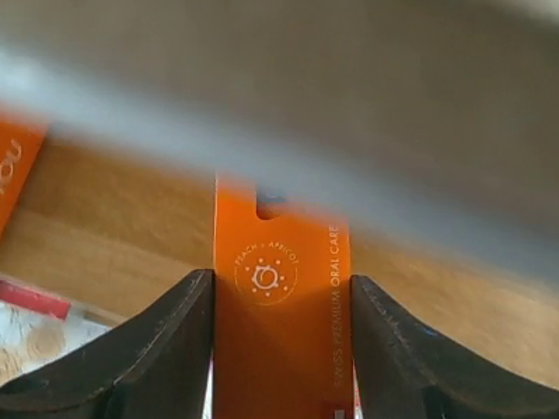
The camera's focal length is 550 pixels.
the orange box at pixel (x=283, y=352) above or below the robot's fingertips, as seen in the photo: below
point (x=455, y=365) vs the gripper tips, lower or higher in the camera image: lower
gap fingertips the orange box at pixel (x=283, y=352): 1.9 cm
